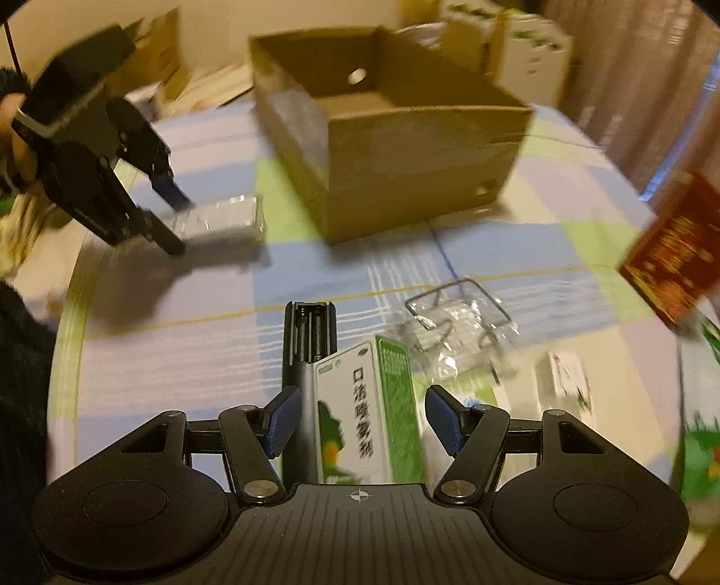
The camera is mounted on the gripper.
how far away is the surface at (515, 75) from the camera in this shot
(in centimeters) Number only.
87.9
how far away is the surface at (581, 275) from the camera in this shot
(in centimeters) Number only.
30.5
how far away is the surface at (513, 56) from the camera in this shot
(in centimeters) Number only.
81.7
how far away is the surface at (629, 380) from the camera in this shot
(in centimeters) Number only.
24.2
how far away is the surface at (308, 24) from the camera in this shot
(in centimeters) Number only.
119.5
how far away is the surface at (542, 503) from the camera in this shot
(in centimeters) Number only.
4.8
